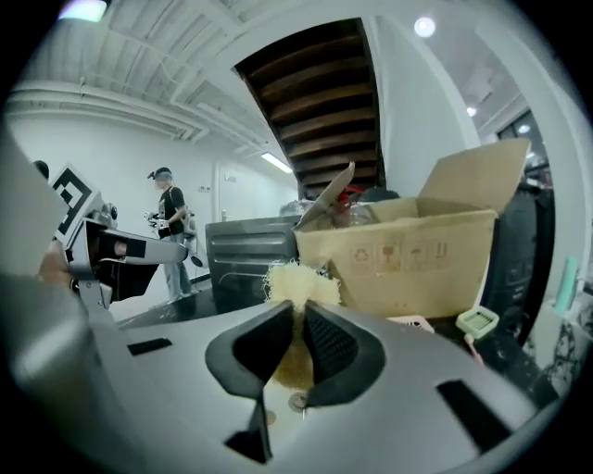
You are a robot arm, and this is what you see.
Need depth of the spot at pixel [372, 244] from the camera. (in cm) Close to 28.9 cm.
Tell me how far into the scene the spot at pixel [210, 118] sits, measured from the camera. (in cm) About 133.0 cm.
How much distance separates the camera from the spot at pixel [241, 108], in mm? 1490 mm or so.
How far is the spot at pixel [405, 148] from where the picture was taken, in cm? Approximately 89.4 cm.
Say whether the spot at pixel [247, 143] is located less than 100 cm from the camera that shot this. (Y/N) N
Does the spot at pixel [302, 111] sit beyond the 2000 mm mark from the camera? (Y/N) N
